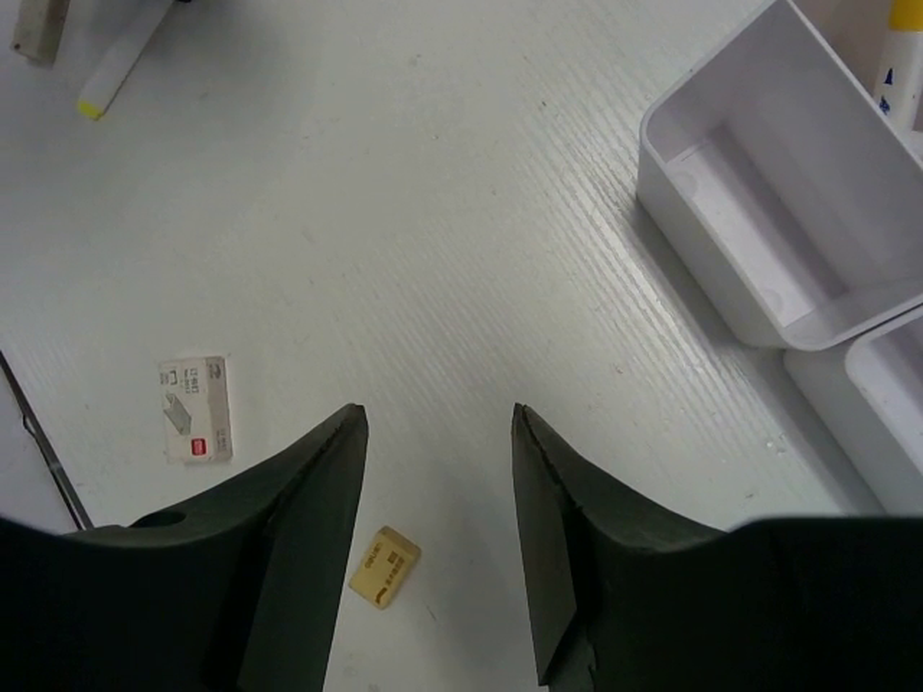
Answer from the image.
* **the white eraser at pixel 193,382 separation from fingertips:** 20 centimetres
